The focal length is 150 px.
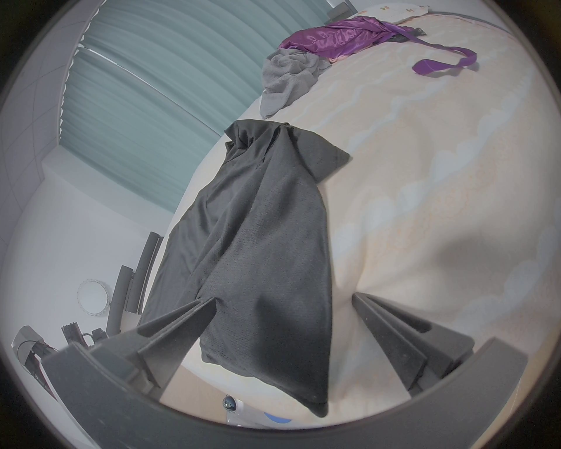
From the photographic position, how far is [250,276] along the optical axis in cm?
11.6

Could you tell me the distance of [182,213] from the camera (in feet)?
2.091

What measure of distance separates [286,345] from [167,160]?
224.9 cm

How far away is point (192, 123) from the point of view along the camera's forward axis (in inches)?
50.19

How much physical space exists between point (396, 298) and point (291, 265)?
0.064m

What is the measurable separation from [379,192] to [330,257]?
0.052 m

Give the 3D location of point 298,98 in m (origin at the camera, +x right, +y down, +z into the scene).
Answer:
(0.040, -0.277, 0.274)

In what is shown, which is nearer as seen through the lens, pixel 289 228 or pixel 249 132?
pixel 289 228

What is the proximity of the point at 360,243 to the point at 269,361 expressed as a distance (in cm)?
8.9

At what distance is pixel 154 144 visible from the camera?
1358 millimetres

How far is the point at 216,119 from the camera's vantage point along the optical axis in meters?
1.292

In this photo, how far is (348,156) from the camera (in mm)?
113

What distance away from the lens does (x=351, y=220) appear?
91mm

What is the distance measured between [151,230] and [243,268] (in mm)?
2727

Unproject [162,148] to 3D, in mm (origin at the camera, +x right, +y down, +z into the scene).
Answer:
(-1428, -919, 1425)

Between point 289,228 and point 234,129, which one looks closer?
point 289,228

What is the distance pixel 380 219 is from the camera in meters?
0.078

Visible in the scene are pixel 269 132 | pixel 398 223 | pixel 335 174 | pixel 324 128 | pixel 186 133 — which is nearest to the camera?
pixel 398 223

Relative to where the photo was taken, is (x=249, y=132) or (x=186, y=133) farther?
(x=186, y=133)

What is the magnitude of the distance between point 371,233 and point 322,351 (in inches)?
2.79

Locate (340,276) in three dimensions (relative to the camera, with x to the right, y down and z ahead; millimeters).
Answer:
(35, 30, 81)

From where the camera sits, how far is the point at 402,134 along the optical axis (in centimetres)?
8.5

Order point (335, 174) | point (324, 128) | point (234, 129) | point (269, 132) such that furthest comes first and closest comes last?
point (234, 129)
point (269, 132)
point (324, 128)
point (335, 174)
